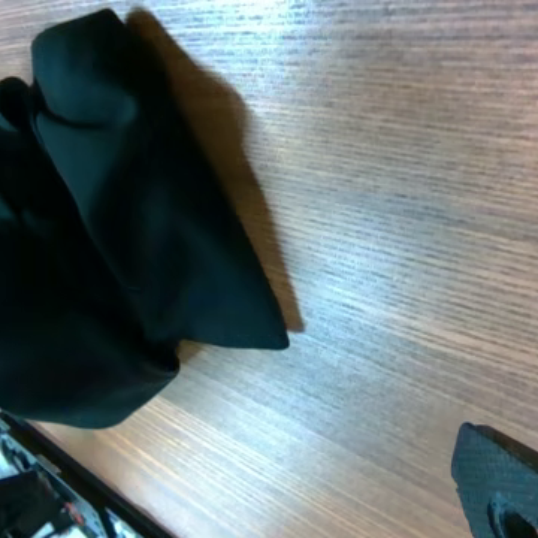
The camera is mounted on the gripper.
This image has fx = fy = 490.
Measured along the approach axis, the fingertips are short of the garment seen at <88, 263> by 14 cm.
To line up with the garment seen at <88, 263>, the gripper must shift left.
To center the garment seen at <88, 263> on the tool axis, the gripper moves 7 cm left and 2 cm down.
